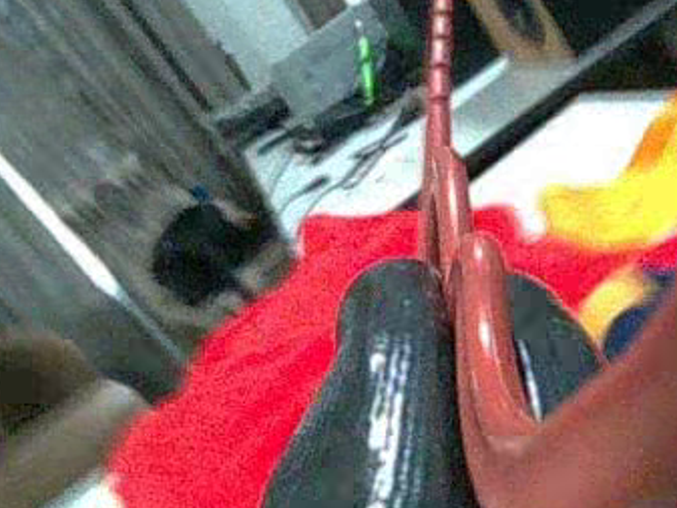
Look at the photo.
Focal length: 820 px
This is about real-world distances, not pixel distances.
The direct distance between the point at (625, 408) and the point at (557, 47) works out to 1003 millimeters.
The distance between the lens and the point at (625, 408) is 64 millimeters.
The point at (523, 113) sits 957 millimeters from the camera.
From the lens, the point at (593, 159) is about 684 millimeters away.
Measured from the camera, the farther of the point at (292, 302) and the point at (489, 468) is the point at (292, 302).
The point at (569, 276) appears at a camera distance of 380 millimeters.
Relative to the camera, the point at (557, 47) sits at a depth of 996 millimeters.
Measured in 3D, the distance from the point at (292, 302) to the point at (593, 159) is 321 millimeters.
